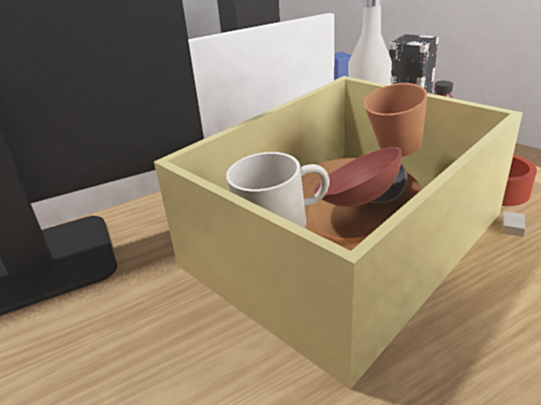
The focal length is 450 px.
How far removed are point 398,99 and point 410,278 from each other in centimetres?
29.0

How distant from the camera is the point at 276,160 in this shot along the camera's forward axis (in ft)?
1.868

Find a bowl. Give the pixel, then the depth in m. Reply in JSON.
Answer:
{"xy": [361, 173], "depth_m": 0.654}

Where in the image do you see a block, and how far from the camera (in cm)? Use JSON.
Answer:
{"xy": [513, 223], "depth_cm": 66.0}

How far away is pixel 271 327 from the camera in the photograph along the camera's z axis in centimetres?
53.7

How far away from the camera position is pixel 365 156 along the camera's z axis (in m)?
0.654

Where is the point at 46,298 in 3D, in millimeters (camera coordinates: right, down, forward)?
(-299, 128, 615)

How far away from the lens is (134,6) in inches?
22.10

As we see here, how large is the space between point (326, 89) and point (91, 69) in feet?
1.216

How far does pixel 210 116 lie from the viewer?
1.147 meters

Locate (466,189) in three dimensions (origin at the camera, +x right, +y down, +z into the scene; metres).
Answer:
(0.236, -0.016, 0.542)

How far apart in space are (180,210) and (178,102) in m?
0.173

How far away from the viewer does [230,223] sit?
0.498 m

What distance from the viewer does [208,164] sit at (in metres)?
0.617

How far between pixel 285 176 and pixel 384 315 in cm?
20.7

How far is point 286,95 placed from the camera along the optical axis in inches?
48.56

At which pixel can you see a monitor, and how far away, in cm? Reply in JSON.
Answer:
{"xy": [31, 82], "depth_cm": 55.3}

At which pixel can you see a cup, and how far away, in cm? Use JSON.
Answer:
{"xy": [399, 124], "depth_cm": 60.6}
